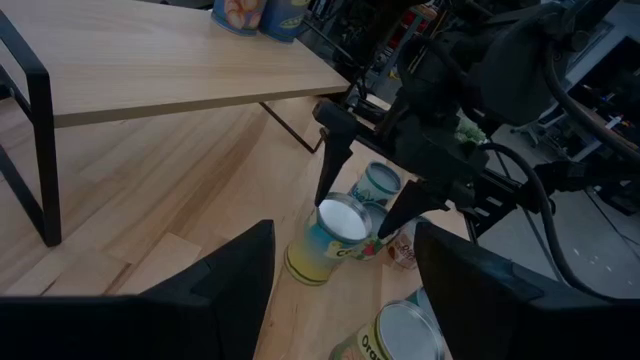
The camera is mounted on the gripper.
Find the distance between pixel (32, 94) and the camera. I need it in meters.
0.198 meters.

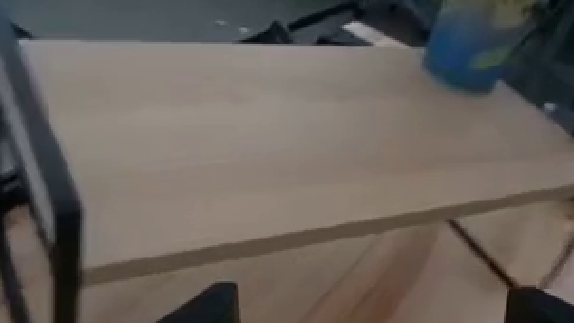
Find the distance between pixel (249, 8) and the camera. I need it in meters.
3.168 meters.

